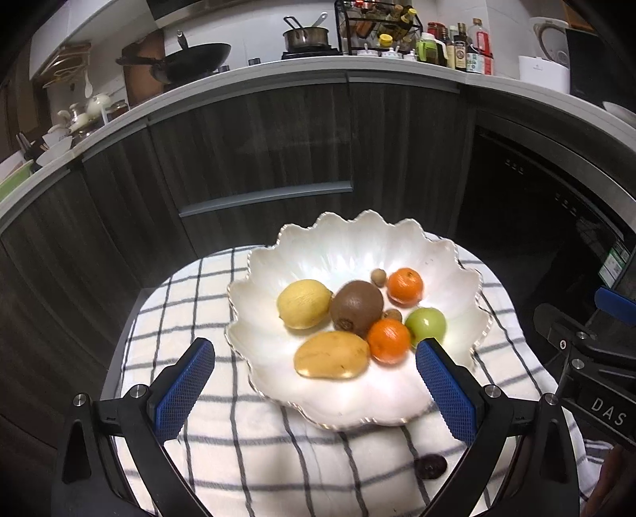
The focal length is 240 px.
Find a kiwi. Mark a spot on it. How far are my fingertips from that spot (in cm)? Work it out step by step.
Where the fingertips would meet: pixel (314, 334), depth ~ 13.1 cm
Kiwi: pixel (356, 306), depth ~ 25.1 cm
Forward = object depth - fingertip depth = 25.1 - 13.1 = 12.0 cm
Right of the fingertips ~ 4.3 cm
Down from the fingertips ~ 0.2 cm
Distance = sqrt(forward**2 + right**2 + down**2) = sqrt(12.0**2 + 4.3**2 + 0.2**2) = 12.7 cm
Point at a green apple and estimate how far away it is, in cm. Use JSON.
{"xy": [427, 322], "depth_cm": 22.8}
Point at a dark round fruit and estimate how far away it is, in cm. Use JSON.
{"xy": [431, 465], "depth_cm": 14.5}
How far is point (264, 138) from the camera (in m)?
0.61
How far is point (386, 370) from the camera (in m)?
0.24
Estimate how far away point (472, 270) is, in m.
0.24
